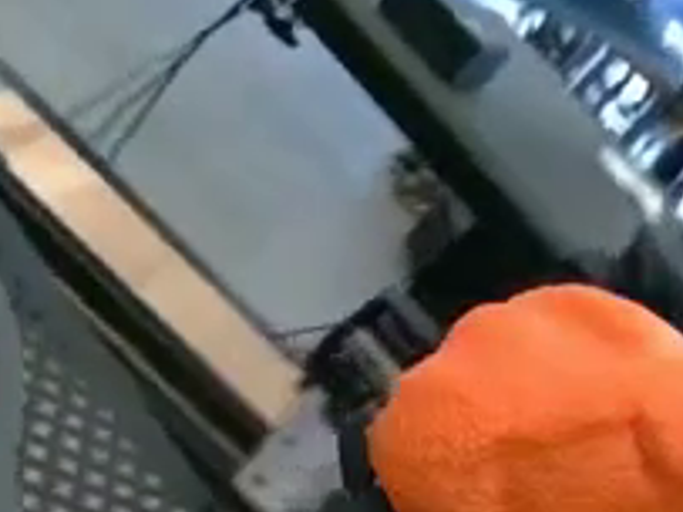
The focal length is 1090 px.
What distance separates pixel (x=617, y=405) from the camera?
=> Depth: 3.4 inches.
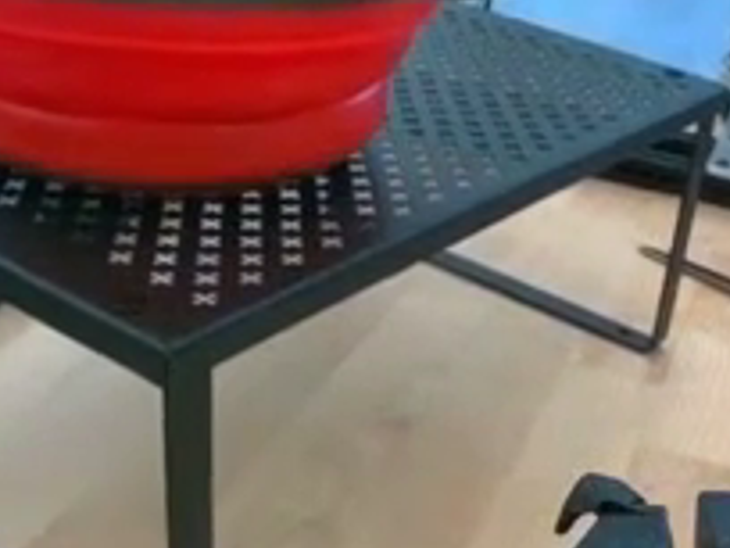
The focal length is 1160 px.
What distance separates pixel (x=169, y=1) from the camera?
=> Depth: 11.5 inches.
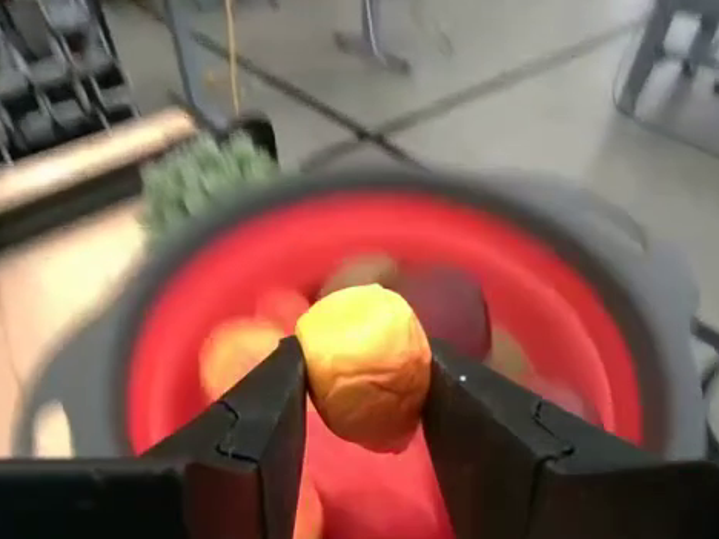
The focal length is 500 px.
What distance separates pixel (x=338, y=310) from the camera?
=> Depth: 4.0 inches.
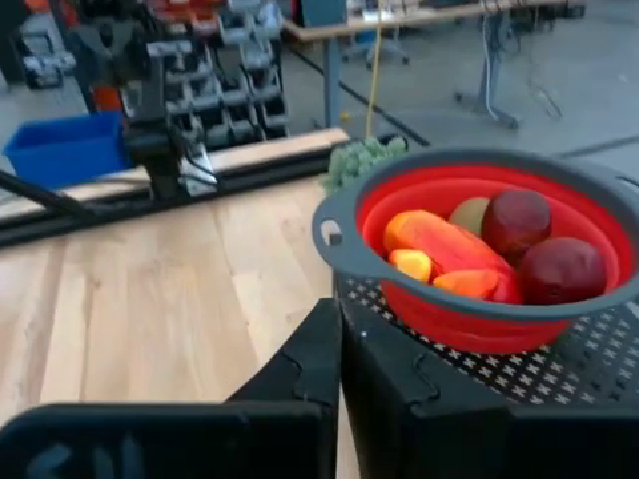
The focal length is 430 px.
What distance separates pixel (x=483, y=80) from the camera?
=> Depth: 115.9 inches.
